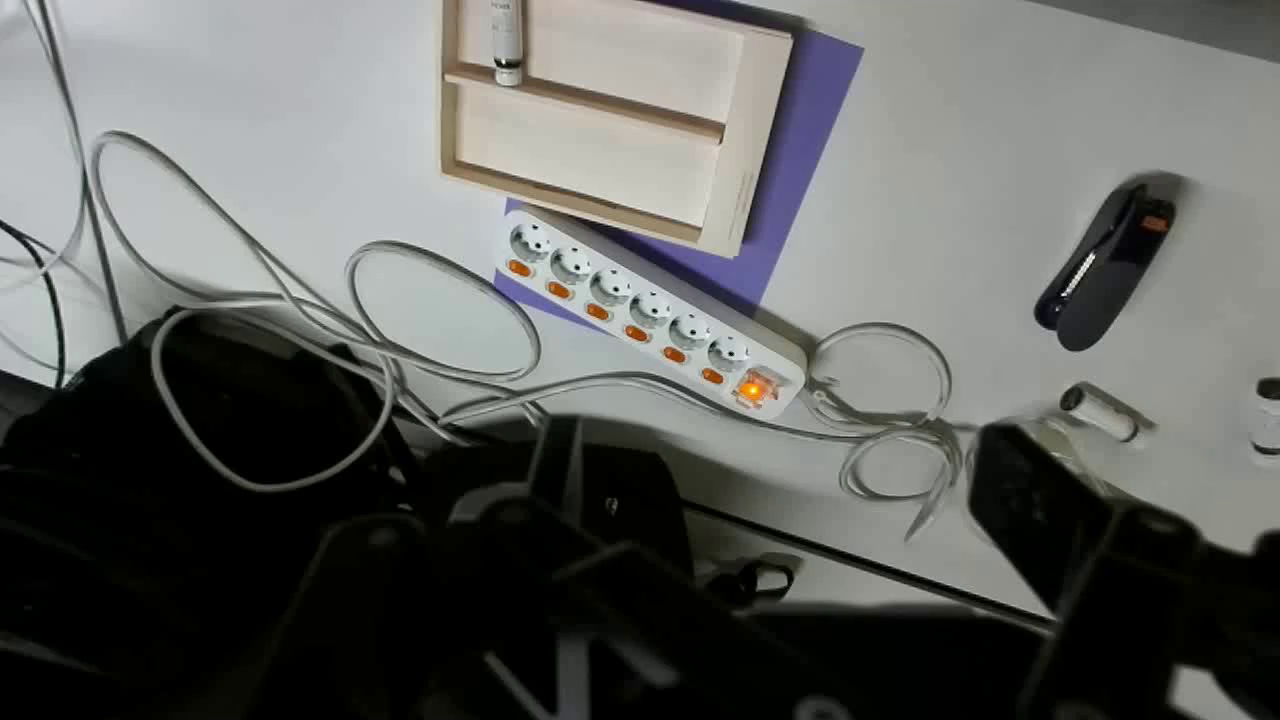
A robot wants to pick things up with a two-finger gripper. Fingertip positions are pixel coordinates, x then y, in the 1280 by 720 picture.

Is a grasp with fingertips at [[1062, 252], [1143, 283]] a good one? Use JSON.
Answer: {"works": true}

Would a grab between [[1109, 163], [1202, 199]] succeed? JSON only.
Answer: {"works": false, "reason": "slips"}

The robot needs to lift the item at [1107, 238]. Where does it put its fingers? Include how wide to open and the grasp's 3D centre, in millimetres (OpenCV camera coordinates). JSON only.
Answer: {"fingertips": [[1055, 247], [1153, 280]], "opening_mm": 79, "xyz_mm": [364, -79, 580]}

